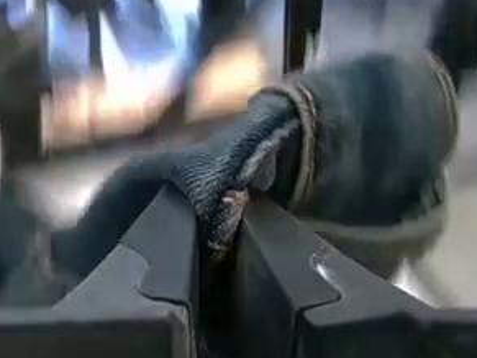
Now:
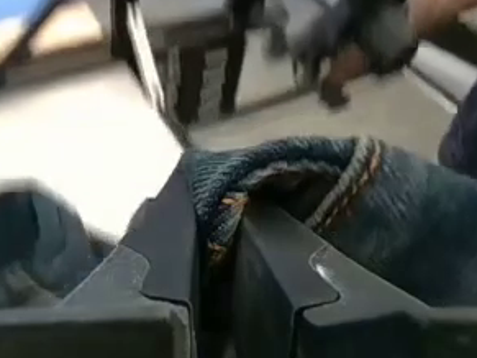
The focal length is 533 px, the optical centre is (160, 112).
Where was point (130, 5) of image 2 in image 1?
[306, 45]
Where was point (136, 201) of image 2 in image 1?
hidden
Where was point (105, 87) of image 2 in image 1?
hidden
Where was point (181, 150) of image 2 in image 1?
hidden
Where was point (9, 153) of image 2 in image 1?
hidden
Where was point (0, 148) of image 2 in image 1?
hidden
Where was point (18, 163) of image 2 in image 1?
hidden
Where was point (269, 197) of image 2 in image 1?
on the gripper
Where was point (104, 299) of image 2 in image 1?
on the gripper
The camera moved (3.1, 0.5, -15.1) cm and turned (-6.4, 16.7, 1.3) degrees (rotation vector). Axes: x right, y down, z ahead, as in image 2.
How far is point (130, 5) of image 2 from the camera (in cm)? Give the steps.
In image 1: (306, 45)
Lens distortion: small
With the camera's turn undone = (306, 45) rotated by (6.4, -16.7, -1.3) degrees = (146, -15)
Parallax in y = -15 - 5 = -20 px
Pixels from centre = -15 - 112 = -127 px
Depth = (focal length * move down - pixels from centre * move ahead) / parallax = (533 * 0.5 - (-127) * (-15.1)) / (-20) = (266.5 - 1917.7) / (-20) = -1651.2 / (-20) = 82.6 cm
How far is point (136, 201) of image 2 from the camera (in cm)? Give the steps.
In image 1: hidden, so can't triangulate
Estimated depth ~ 71.0 cm
